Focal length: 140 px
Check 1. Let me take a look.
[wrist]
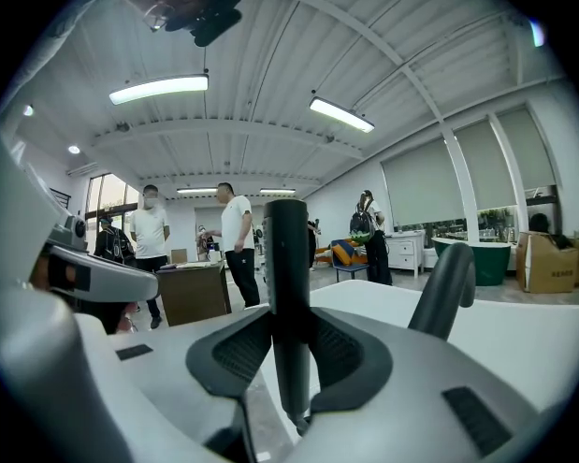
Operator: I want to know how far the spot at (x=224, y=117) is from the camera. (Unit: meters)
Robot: ~1.73 metres.
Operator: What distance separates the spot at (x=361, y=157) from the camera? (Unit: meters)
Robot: ~2.92 metres.
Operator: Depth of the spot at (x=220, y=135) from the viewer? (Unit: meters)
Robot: ~2.10 metres.
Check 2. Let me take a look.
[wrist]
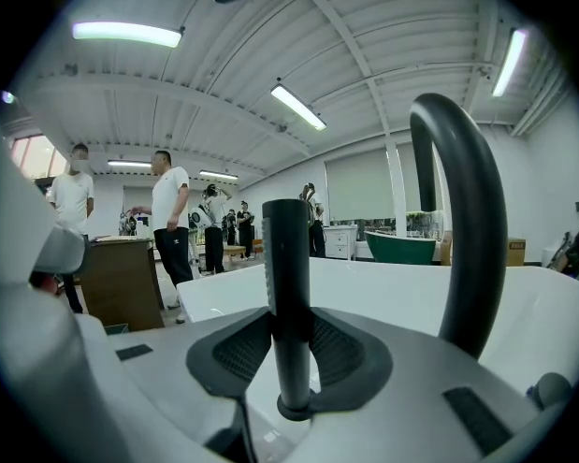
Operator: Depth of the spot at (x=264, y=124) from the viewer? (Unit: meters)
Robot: ~2.22 metres.
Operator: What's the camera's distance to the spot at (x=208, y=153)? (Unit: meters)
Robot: ~3.13 metres.
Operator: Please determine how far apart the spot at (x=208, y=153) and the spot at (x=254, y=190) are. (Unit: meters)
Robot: ~2.27 metres.
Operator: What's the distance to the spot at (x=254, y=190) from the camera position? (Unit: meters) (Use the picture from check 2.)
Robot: ~5.23 metres.
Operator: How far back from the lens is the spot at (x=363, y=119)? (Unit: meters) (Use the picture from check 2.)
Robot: ~2.15 metres.
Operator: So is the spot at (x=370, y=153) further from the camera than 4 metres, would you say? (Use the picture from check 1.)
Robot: Nope.
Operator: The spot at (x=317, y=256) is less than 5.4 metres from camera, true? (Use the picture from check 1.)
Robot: Yep.
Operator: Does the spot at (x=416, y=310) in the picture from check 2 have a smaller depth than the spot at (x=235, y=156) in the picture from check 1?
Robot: Yep.
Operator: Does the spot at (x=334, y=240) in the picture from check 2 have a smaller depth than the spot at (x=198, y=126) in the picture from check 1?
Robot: Nope.
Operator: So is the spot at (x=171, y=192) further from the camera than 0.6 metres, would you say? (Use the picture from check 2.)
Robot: Yep.
